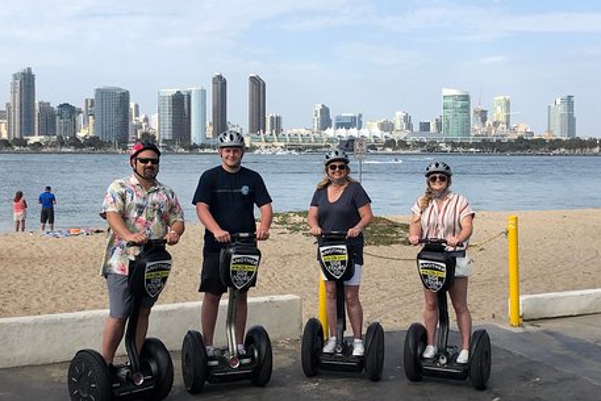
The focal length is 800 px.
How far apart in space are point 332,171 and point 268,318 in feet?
6.21

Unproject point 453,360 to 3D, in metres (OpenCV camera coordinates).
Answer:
(1.20, 1.26, 6.36)

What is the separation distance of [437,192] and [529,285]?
30.1ft

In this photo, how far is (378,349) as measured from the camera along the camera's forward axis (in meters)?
6.38

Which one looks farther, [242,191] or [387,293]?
[387,293]

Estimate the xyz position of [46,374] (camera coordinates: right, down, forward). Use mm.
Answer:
(-2045, 1397, 6454)

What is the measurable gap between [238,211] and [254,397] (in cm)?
139

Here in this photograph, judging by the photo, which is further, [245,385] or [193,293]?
[193,293]

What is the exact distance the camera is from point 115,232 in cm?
544

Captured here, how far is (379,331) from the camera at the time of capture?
6412mm

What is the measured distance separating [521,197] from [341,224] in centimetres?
5496

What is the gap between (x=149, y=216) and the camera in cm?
557

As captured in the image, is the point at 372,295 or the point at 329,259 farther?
the point at 372,295

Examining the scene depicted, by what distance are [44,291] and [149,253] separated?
921 centimetres

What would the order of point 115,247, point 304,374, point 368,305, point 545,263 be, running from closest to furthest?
point 115,247, point 304,374, point 368,305, point 545,263

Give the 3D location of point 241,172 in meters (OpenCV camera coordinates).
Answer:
(-0.46, -0.22, 6.21)

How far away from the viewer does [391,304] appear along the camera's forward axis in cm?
1191

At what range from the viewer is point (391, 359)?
23.6 ft

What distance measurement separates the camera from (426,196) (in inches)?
252

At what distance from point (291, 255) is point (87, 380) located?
13784mm

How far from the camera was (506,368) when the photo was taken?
22.5 feet

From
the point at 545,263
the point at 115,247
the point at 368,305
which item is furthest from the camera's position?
the point at 545,263

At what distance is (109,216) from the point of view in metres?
5.42
